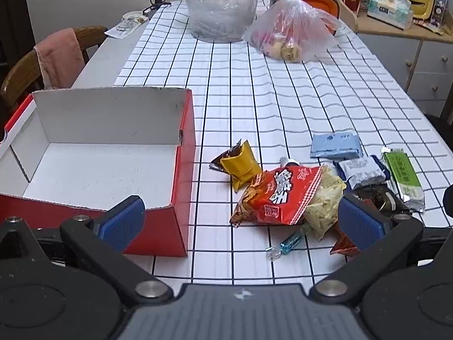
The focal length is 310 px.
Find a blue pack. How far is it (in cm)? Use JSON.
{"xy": [336, 145], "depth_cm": 49.0}
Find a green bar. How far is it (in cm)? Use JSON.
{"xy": [403, 178], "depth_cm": 42.8}
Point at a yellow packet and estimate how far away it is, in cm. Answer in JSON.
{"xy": [241, 166], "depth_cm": 42.3}
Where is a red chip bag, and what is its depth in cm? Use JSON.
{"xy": [280, 194], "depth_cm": 35.4}
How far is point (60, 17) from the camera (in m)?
1.081
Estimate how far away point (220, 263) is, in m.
0.340
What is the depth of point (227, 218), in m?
0.394
